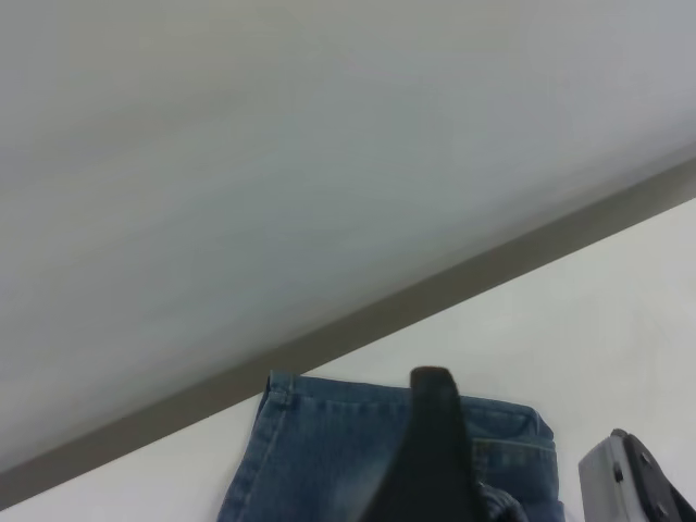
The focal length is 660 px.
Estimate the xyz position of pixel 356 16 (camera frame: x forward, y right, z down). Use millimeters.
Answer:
(370, 0, -139)

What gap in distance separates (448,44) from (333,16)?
95 mm

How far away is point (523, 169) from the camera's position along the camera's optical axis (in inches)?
24.32

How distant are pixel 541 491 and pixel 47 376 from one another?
0.399 m

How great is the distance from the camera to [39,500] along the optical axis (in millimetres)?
523

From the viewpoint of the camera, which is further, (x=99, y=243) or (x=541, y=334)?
(x=541, y=334)

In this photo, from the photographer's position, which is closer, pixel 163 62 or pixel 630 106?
pixel 163 62

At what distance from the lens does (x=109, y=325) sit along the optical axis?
0.506 metres

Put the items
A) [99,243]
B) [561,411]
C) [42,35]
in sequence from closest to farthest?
[42,35], [99,243], [561,411]

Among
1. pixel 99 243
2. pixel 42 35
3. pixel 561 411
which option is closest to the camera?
pixel 42 35

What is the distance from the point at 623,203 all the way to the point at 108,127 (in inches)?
23.21

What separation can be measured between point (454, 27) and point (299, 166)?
13.2 cm

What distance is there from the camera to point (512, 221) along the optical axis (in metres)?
0.700

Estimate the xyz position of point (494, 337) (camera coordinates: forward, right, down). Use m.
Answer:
(0.595, 0.124, 0.061)

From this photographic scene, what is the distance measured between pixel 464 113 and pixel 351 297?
0.755 ft

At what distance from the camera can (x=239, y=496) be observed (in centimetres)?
52.9

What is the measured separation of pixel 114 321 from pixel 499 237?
0.405 metres

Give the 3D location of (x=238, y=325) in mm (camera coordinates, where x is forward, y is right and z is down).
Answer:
(601, -105, 51)

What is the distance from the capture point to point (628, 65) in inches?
21.80

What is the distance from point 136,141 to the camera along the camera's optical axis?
1.203 ft

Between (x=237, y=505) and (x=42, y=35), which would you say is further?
(x=237, y=505)

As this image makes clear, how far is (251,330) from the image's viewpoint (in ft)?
2.014

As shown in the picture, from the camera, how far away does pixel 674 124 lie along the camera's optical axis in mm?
691
